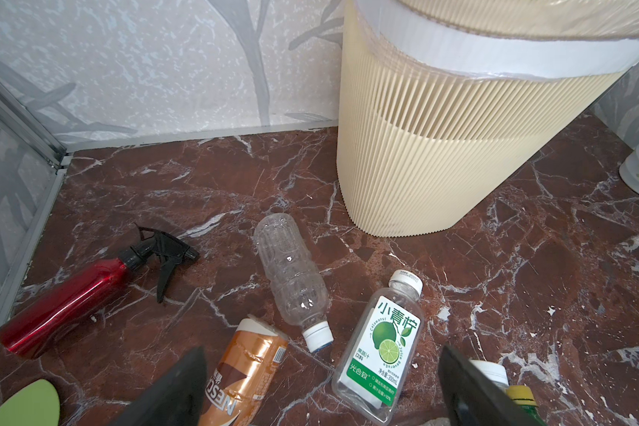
Query: If the lime-label bottle at (385, 349) is going to bump into the brown coffee bottle at (244, 383) by moving sideways, it has to move which way in the picture, right or left?
(A) left
(B) right
Result: A
Query: If a detector's box for the lime-label bottle at (385, 349) landed squarely on the brown coffee bottle at (244, 383), is the box displaced to the right or left of where it belongs?
(A) left
(B) right
Result: A
